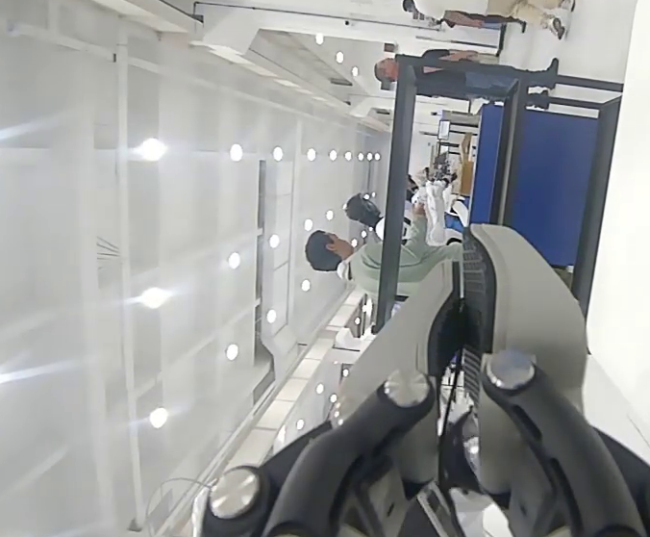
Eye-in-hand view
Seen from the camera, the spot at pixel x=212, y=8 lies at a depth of 5.28 meters.
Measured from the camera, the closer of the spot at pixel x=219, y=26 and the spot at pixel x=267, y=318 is the spot at pixel x=219, y=26.
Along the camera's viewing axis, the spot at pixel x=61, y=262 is 4.46 meters out.
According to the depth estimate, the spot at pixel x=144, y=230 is 5.09 meters from the camera.
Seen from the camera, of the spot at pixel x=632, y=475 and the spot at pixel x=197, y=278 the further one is the spot at pixel x=197, y=278.
